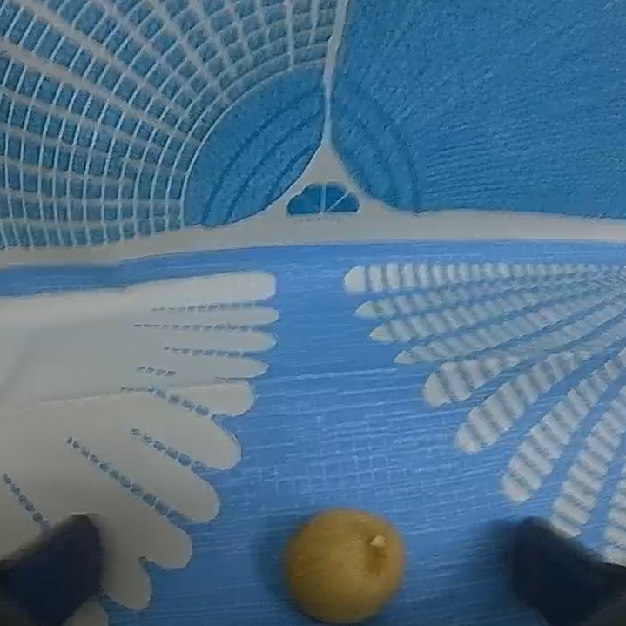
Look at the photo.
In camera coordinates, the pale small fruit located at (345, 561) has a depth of 5.2 inches.
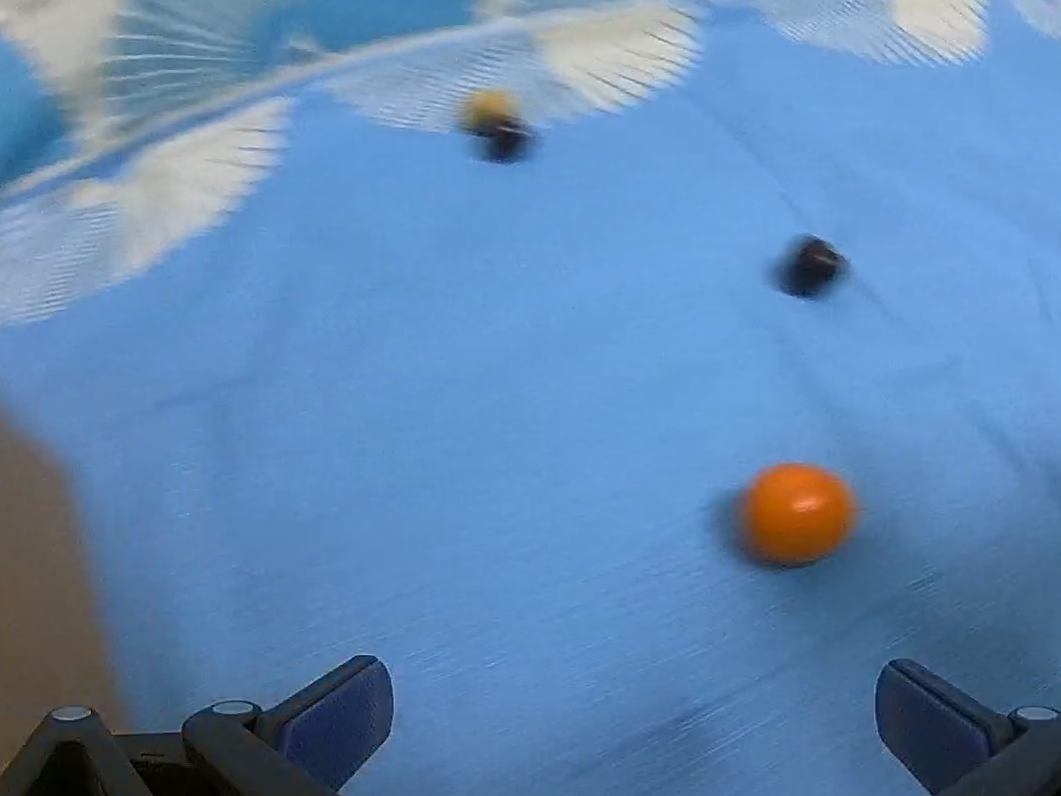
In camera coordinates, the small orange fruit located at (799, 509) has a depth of 9.7 inches.
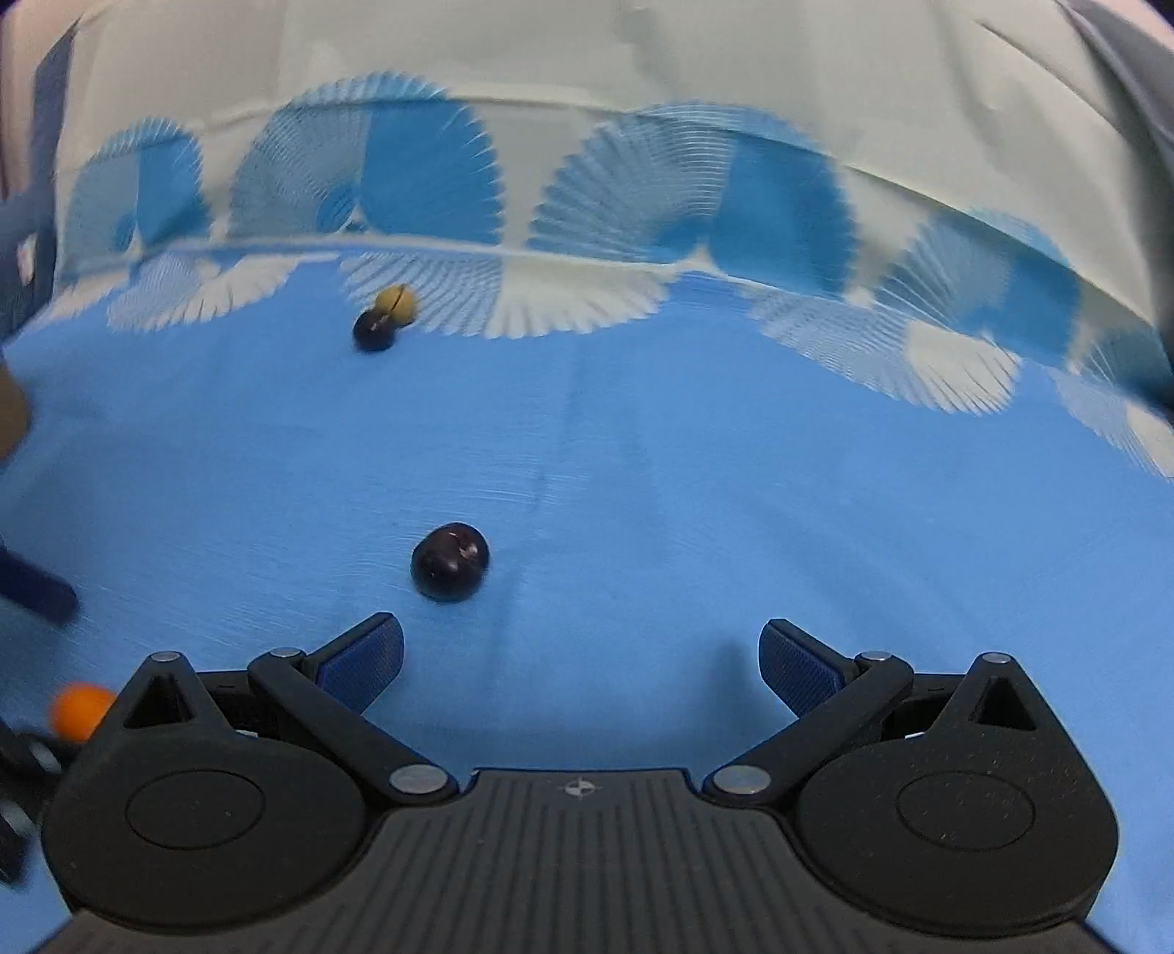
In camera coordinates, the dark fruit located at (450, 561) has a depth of 7.1 inches.
